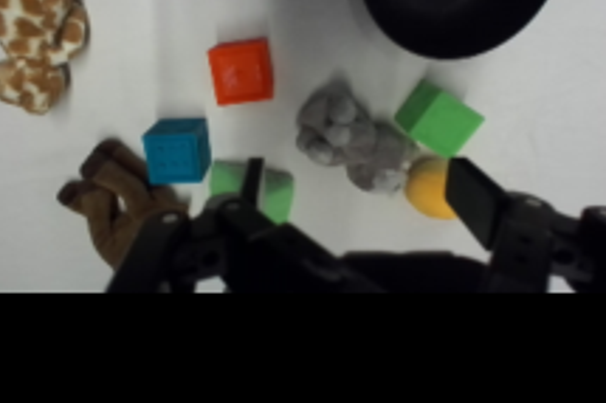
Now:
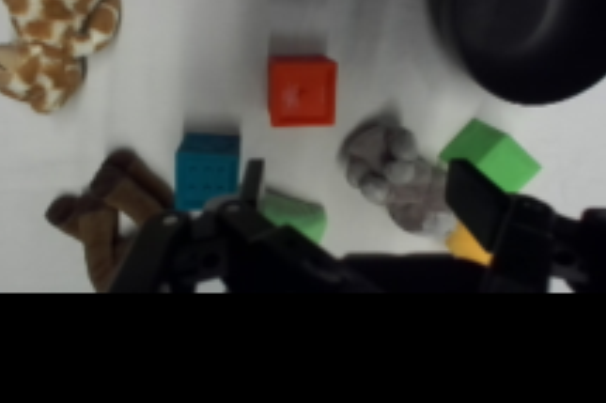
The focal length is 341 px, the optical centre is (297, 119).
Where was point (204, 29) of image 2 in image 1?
[158, 28]
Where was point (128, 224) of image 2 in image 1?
[125, 201]
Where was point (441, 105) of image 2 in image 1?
[386, 70]
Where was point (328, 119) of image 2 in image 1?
[266, 94]
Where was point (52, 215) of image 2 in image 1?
[61, 197]
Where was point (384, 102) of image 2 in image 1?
[332, 73]
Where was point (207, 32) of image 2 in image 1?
[161, 30]
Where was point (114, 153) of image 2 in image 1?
[103, 142]
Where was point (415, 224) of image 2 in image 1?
[367, 181]
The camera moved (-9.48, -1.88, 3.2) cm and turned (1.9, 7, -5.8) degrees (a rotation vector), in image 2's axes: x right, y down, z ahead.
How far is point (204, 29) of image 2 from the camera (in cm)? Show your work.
Match in image 1: (158, 28)
Lens distortion: small
With the camera's turn undone = (158, 28) rotated by (-1.9, -7, 5.8) degrees = (118, 19)
Disparity in x = 118 - 204 = -86 px
Pixels from centre = 118 - 297 = -179 px
Depth = (focal length * move right - pixels from centre * move ahead) / disparity = (341 * (-9.48) - (-179) * 3.2) / (-86) = (-3232.68 - (-572.8)) / (-86) = -2659.88 / (-86) = 30.9 cm
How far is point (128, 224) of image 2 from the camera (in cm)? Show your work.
Match in image 1: (125, 201)
Lens distortion: small
With the camera's turn undone = (125, 201) rotated by (-1.9, -7, 5.8) degrees = (58, 198)
Disparity in x = 58 - 128 = -70 px
Pixels from centre = 58 - 297 = -239 px
Depth = (focal length * move right - pixels from centre * move ahead) / disparity = (341 * (-9.48) - (-239) * 3.2) / (-70) = (-3232.68 - (-764.8)) / (-70) = -2467.88 / (-70) = 35.3 cm
